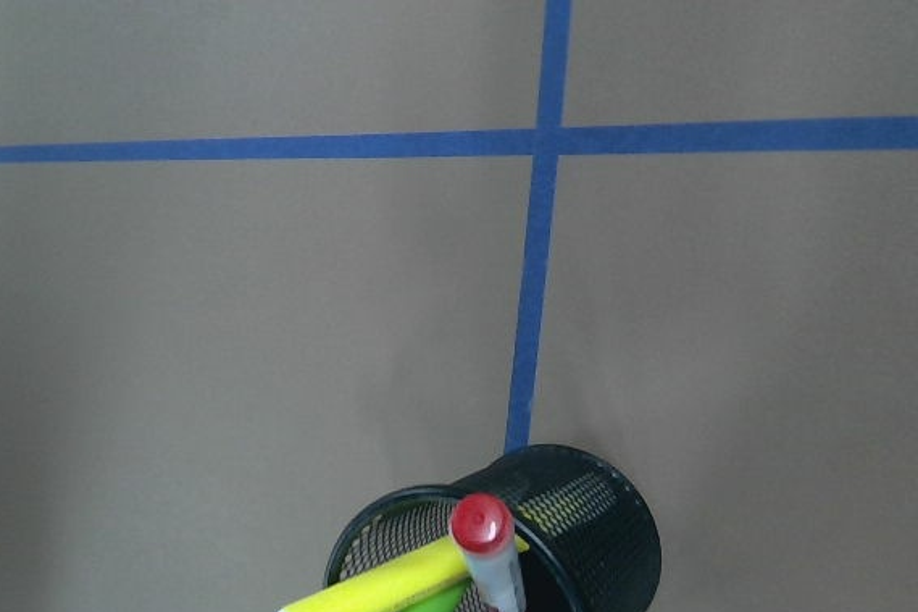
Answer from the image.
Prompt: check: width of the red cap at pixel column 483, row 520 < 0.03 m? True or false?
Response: true

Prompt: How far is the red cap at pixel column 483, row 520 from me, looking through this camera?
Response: 0.196 m

